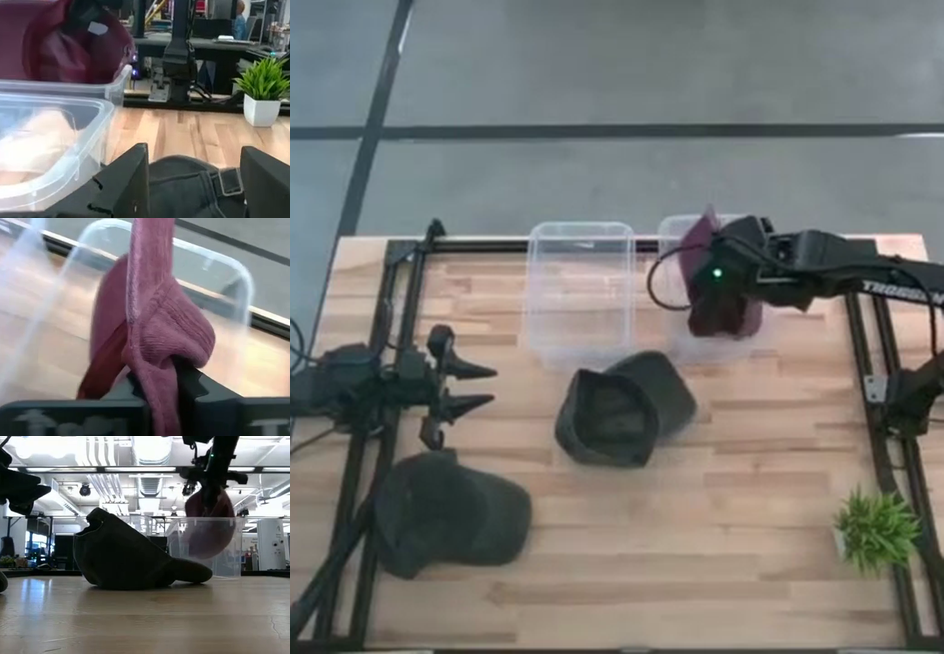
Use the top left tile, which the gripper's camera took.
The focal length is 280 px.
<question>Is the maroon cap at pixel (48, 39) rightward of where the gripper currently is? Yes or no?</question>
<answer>no</answer>
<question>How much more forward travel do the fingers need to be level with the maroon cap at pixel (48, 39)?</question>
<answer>approx. 37.3 cm</answer>
